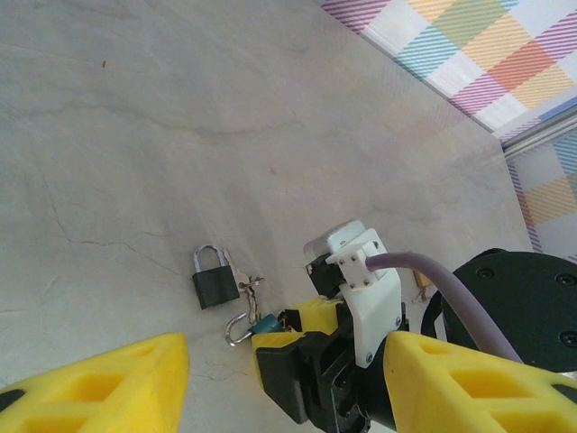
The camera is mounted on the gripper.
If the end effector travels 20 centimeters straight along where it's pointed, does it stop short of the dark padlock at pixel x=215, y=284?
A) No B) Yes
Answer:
A)
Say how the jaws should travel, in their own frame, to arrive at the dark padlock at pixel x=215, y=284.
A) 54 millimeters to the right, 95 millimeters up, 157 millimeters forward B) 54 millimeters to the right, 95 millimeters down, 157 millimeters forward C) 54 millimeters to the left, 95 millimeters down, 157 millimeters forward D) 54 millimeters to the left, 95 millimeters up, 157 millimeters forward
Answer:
C)
